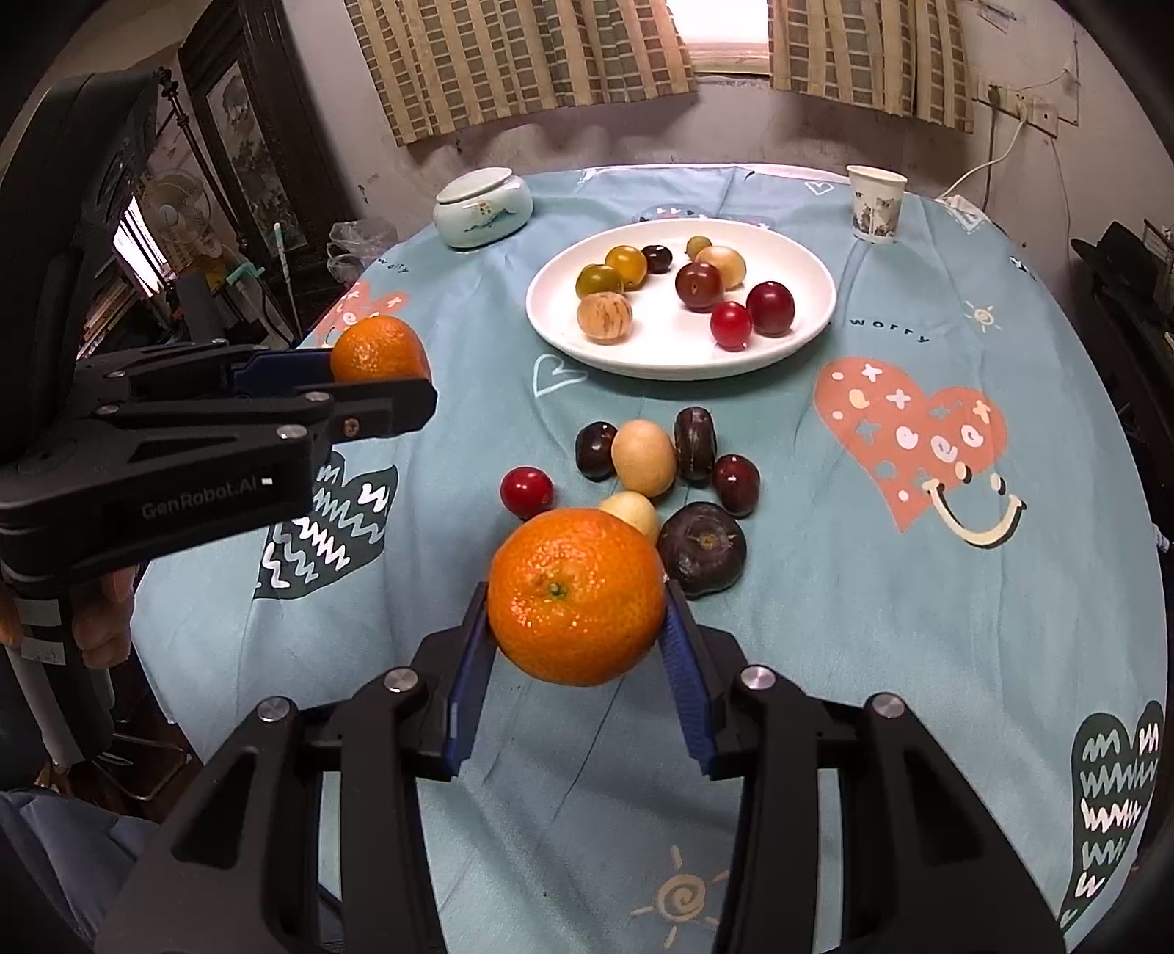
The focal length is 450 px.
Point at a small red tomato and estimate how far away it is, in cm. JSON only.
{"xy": [527, 492], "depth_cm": 25.1}
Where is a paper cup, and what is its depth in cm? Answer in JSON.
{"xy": [878, 190], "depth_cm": 32.3}
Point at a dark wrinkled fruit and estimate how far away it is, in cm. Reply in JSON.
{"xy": [703, 541], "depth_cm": 21.4}
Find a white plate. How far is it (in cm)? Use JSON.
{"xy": [670, 343], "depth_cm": 32.4}
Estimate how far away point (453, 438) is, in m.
0.320
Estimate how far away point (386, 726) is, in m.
0.062
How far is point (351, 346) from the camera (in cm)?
13.6
